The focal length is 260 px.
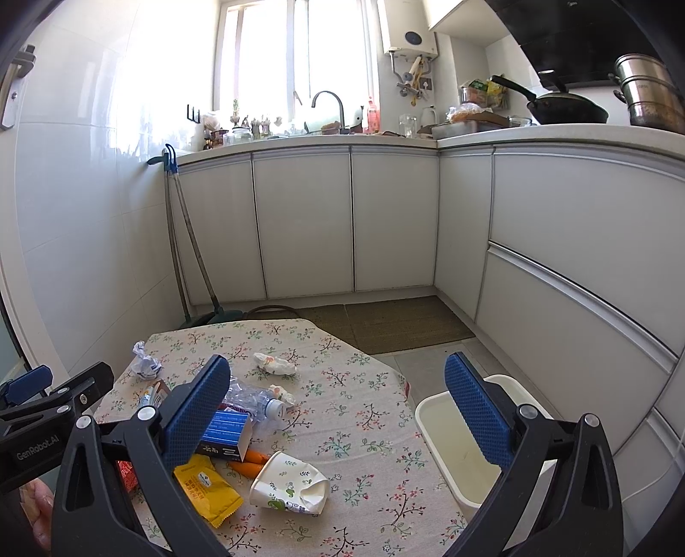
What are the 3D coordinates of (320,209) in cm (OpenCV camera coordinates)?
(-7.2, -30.1, 105.1)

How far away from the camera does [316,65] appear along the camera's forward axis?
1.31m

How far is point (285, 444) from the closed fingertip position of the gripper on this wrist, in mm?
289

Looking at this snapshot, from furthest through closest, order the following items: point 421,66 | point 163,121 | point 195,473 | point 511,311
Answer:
point 421,66, point 163,121, point 511,311, point 195,473

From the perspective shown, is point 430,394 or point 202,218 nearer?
point 430,394

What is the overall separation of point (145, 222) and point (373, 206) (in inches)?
35.95

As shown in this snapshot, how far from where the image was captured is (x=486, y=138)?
2.135ft

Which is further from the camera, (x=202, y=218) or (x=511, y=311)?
(x=202, y=218)

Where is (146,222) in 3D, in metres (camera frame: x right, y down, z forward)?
(-0.708, -0.227, 0.773)

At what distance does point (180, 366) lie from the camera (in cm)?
46.8

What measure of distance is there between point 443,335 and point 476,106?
0.96 m

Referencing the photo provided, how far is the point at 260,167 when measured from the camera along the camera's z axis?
955 mm

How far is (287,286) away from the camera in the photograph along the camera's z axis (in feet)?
3.82

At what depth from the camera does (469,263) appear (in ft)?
3.00

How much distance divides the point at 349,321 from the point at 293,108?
1.35m

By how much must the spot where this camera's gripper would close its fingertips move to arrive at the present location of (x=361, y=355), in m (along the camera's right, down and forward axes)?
(0.049, 0.111, 0.399)

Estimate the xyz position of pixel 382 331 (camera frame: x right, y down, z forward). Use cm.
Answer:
(18.1, 19.7, 105.2)

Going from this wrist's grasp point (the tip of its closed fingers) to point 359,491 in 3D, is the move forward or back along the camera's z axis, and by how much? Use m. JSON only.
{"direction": "forward", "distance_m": 0.126}

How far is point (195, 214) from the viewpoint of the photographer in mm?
978

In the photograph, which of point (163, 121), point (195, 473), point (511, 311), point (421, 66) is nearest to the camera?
point (195, 473)

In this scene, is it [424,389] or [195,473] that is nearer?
[195,473]

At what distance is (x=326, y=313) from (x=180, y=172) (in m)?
0.91

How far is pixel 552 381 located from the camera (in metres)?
0.49

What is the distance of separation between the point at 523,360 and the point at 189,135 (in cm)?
172.7

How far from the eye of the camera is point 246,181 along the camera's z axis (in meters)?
0.97

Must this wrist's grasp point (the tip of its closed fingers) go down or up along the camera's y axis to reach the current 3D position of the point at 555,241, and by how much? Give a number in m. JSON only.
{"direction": "up", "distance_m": 0.139}

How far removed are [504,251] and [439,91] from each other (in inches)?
49.69
